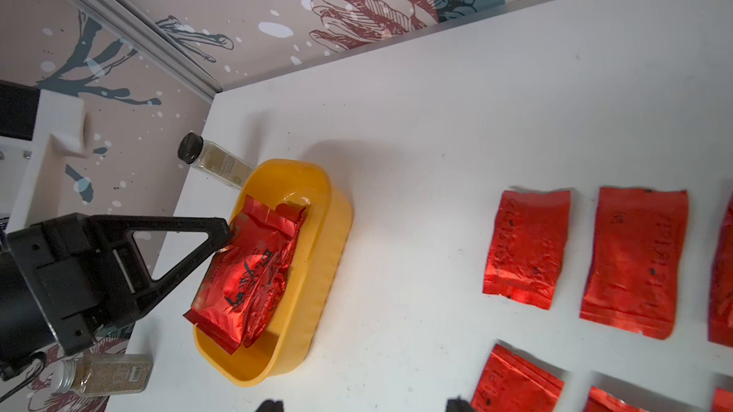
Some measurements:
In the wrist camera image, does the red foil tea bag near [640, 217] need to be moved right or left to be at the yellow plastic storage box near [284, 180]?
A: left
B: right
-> A
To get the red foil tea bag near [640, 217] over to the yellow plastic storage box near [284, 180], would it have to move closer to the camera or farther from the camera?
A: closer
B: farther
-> B
